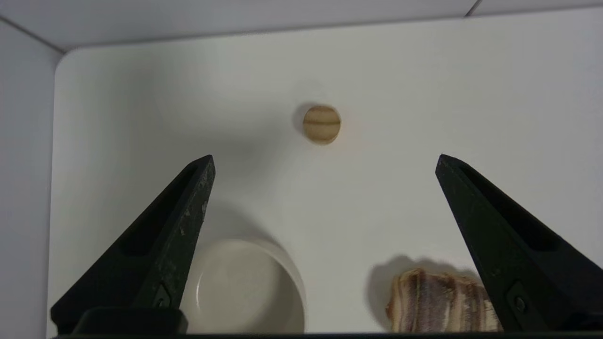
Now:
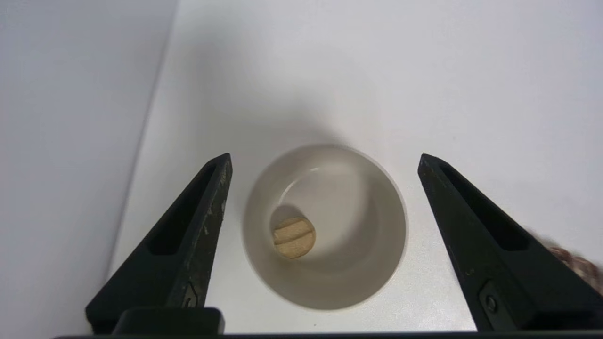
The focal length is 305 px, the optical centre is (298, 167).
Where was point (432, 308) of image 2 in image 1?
out of view
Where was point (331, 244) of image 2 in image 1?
[255, 316]
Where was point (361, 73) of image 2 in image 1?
[246, 146]
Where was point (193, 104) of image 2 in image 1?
[94, 209]
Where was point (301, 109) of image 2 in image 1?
hidden
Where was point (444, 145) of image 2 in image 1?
[335, 198]
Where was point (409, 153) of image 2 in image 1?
[306, 212]
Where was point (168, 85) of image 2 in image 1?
[65, 195]
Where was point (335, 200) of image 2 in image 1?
[249, 274]
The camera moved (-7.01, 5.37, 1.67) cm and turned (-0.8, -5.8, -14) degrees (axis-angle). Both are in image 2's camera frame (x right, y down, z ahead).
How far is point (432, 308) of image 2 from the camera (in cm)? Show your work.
Match in image 1: out of view, so can't triangulate
Depth by eye ≈ 24.3 cm
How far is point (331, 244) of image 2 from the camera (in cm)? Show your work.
Match in image 1: (255, 316)
Lens distortion: small
Corrected for the turn = (255, 316) rotated by (0.8, 5.8, 14) degrees = (253, 298)
Shift in x = 253 - 331 = -78 px
Pixels from centre = 253 - 298 = -45 px
Depth = (focal length × move right - pixels from centre × move ahead) / shift = (305 × (-7.01) - (-45) × 1.67) / (-78) = (-2138.05 - (-75.15)) / (-78) = -2062.9 / (-78) = 26.4 cm
